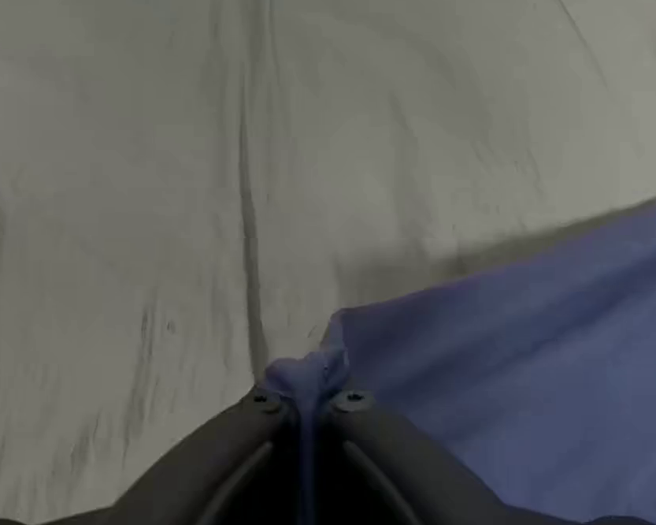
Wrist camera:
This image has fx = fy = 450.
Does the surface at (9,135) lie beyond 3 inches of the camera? yes
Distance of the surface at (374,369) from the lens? 7.2 inches
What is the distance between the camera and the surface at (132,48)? 9.4 inches
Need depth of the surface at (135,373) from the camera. 6.8 inches
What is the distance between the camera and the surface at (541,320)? 7.9 inches
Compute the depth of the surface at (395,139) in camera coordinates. 9.4 inches
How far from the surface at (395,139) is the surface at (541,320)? 4.8 inches
